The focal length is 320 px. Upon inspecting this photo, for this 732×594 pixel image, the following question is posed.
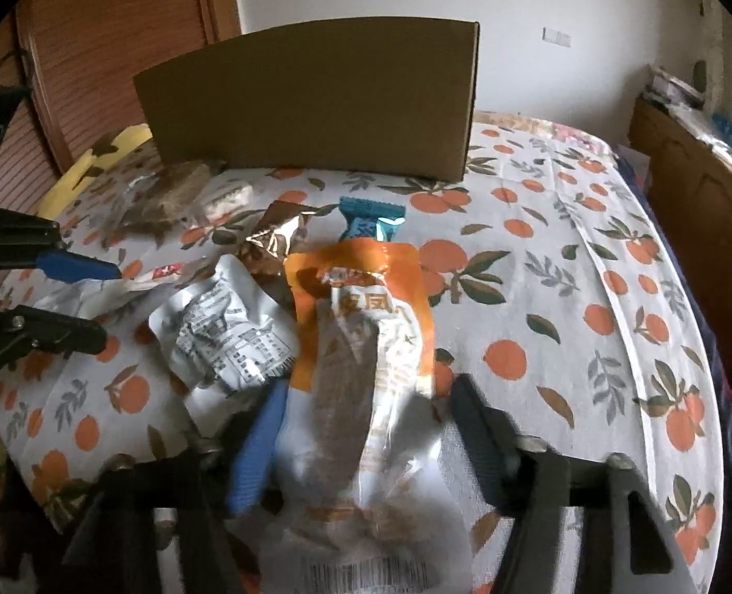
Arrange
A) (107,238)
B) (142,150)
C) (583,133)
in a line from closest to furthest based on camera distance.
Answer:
(107,238), (142,150), (583,133)

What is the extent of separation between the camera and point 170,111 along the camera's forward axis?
0.709 ft

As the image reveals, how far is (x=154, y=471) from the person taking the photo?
0.06 meters

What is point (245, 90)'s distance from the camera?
0.638ft

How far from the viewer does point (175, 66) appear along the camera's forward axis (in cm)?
17.7

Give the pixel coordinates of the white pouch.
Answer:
(133,284)

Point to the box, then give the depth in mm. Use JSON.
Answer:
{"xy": [314, 98], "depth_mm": 193}

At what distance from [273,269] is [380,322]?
0.08 meters

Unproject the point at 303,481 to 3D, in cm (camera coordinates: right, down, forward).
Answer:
(-1.9, 5.7, 8.5)

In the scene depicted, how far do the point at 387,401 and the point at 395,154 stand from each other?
0.600 ft

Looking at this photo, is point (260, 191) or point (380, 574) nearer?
point (380, 574)

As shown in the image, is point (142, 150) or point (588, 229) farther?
point (142, 150)

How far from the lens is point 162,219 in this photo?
0.645 feet

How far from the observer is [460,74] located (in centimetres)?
15.6

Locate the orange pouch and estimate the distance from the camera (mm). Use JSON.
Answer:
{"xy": [360, 352], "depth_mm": 102}

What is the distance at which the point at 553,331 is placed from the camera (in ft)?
0.45

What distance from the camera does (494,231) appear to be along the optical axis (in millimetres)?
185

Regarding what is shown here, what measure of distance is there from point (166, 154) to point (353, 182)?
0.21 metres

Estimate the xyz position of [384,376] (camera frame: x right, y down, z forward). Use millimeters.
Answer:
(6, 25, 97)

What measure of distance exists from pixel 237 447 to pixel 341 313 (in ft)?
0.19
